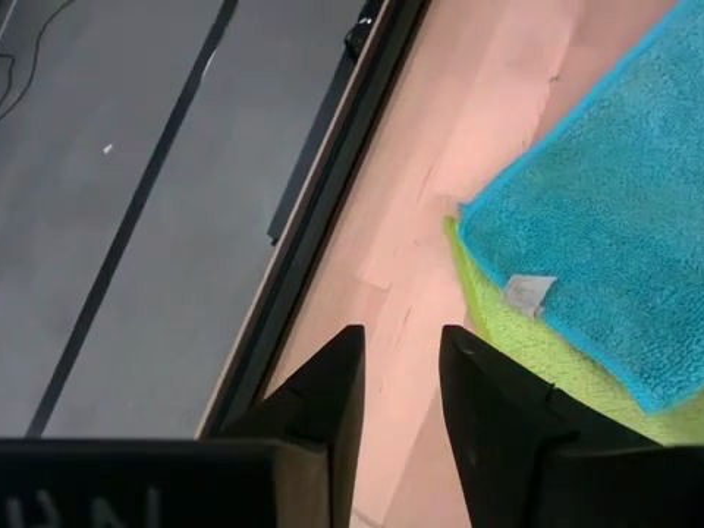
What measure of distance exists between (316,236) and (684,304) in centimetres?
20.1

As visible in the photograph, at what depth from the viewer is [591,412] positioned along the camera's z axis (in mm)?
66

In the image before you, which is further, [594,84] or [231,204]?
[231,204]

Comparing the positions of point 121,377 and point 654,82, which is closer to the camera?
point 654,82

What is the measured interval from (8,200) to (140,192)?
2.456ft

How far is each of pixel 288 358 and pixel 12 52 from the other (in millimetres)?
2747

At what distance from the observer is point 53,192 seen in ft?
6.109

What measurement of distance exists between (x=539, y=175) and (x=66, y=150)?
209.1 cm

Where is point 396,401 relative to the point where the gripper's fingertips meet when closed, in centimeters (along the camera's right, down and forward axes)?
(1.3, 5.7, 15.7)

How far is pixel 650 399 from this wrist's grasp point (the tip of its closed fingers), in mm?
156

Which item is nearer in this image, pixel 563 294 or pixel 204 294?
pixel 563 294

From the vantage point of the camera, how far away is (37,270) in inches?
69.88

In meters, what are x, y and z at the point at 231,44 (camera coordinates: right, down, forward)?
(-0.426, -0.772, 1.683)

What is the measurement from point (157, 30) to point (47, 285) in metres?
1.061

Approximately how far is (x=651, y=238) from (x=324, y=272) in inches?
7.16

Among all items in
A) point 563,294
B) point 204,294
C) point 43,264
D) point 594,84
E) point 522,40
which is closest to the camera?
point 563,294

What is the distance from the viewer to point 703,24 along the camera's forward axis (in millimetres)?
249

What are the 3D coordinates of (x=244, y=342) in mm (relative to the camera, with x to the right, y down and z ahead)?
(-68, 49, 300)

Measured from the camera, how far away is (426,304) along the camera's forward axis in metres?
0.274

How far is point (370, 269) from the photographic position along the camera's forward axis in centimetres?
29.4

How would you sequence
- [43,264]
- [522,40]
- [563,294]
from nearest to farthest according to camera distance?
[563,294]
[522,40]
[43,264]

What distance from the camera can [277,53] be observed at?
1579 millimetres

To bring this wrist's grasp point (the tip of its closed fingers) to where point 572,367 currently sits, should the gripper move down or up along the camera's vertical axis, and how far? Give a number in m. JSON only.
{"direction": "down", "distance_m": 0.031}

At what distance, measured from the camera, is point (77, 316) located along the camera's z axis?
162.4 cm

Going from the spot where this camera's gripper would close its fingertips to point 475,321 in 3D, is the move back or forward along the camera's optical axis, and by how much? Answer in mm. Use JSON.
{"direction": "forward", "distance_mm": 151}

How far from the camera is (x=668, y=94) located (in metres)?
0.246

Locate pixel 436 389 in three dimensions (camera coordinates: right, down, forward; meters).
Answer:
(0.046, 0.069, 0.259)
